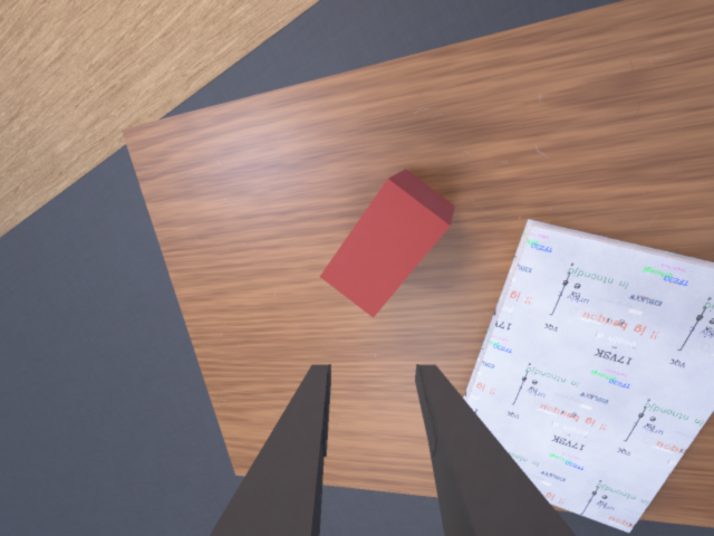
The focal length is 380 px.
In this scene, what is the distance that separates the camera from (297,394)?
12.9cm

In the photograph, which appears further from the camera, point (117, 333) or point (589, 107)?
point (117, 333)

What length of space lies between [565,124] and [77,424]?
2.106ft

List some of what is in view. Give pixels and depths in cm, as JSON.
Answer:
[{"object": "block", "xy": [388, 241], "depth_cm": 23.4}, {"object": "book", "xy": [597, 367], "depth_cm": 26.9}]

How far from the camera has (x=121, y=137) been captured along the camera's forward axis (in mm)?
1174

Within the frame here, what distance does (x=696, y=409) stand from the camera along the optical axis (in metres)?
0.260

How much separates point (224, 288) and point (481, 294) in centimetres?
23.3

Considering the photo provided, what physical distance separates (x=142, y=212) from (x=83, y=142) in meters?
1.142

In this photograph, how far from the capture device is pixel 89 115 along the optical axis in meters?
1.179

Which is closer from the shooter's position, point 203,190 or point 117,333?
point 203,190

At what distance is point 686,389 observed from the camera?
25.7 cm

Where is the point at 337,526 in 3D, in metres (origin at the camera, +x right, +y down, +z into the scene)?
(-0.022, 0.291, 0.429)

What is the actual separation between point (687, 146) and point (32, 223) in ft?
1.890

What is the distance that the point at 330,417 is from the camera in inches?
14.93

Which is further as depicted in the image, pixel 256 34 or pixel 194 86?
pixel 194 86

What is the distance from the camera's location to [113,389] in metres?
0.461

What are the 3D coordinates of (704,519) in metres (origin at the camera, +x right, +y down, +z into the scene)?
(0.279, 0.202, 0.306)

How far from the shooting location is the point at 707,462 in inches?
11.43
